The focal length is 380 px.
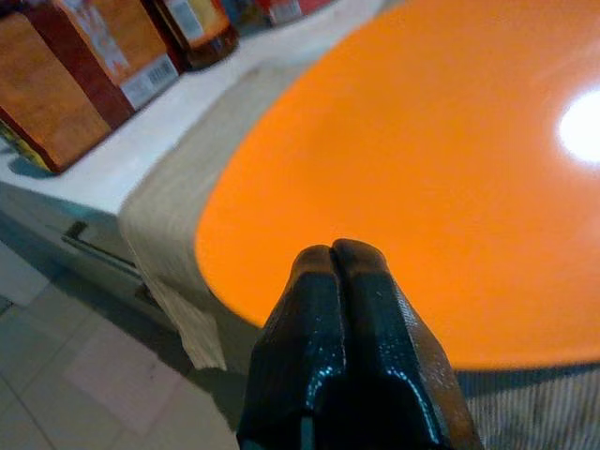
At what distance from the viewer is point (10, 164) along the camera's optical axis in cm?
42.5

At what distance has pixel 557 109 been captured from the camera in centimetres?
14.3

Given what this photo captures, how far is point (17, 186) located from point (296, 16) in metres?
0.33

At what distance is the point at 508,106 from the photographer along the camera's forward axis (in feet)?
0.51

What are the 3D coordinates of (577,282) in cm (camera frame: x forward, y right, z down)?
(10.2, 7.4, 1.6)

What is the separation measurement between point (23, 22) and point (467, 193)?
1.133ft

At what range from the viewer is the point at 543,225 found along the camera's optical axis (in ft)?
0.39

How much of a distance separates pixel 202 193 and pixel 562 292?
17.8 cm

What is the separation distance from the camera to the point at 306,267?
0.271 feet

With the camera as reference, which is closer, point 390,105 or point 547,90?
point 547,90

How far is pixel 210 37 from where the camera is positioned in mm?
368

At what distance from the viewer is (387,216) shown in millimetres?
151

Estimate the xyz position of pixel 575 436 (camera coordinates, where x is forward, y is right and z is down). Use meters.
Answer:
(0.106, 0.076, 0.059)

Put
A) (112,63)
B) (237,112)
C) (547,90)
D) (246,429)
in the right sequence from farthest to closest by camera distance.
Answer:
(112,63) → (237,112) → (547,90) → (246,429)

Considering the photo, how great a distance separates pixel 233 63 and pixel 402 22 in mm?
198

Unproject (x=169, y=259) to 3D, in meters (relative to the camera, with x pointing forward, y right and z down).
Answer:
(0.227, -0.079, 0.021)

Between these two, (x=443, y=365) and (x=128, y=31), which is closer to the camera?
(x=443, y=365)

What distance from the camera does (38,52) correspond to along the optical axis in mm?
302

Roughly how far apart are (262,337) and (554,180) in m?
0.11

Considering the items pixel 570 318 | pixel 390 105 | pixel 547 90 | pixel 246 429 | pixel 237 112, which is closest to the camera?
pixel 246 429

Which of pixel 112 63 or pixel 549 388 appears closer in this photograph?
pixel 549 388

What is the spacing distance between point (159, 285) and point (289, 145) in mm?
138

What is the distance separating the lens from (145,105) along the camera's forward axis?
1.243ft
